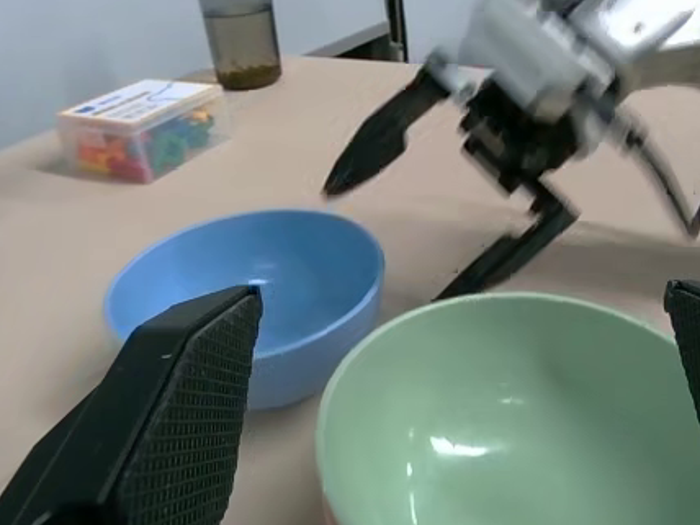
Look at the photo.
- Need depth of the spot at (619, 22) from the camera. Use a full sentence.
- The camera sees the spot at (619, 22) at a depth of 10.6 inches.
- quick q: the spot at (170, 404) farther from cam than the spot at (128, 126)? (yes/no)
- no
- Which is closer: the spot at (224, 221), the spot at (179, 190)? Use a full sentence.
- Measured from the camera, the closer of the spot at (224, 221) and the spot at (179, 190) is the spot at (224, 221).
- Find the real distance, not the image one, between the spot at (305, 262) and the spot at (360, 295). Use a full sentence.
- The distance of the spot at (305, 262) from the spot at (360, 295) is about 2.0 inches.
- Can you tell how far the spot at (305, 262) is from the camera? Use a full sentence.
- From the look of it, the spot at (305, 262) is 14.3 inches from the camera.
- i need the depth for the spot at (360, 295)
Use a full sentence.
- Relative to the camera, the spot at (360, 295) sits at a depth of 12.8 inches.
